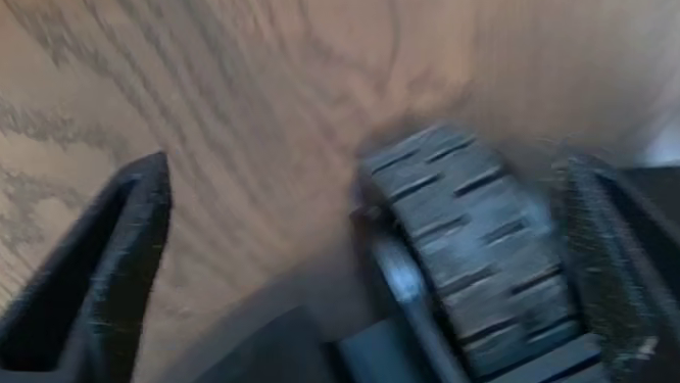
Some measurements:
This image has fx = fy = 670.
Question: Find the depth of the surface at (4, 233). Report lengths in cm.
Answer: 31.5 centimetres

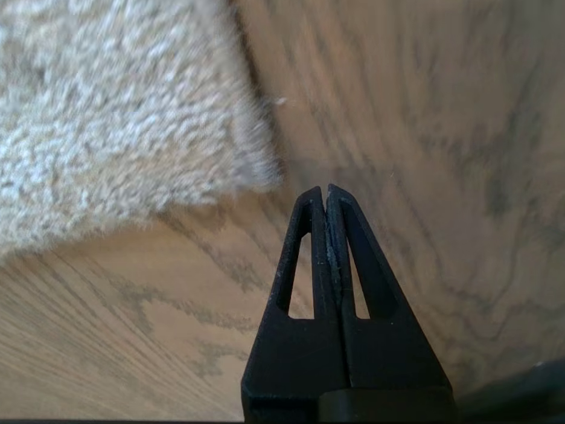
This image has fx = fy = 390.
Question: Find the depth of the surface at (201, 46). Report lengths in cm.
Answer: 11.2 centimetres

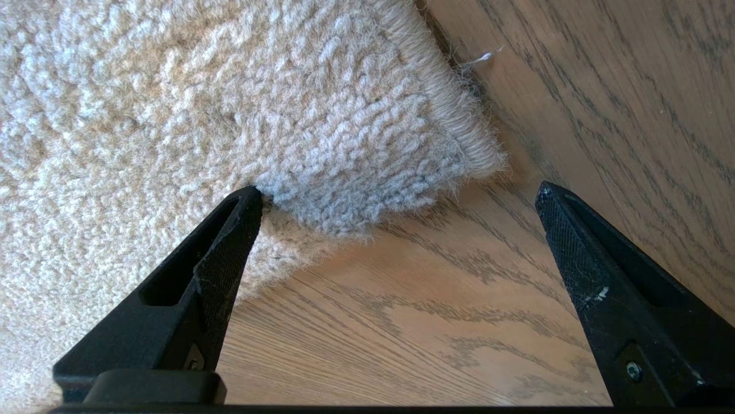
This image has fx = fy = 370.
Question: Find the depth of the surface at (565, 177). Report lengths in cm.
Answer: 13.3 centimetres

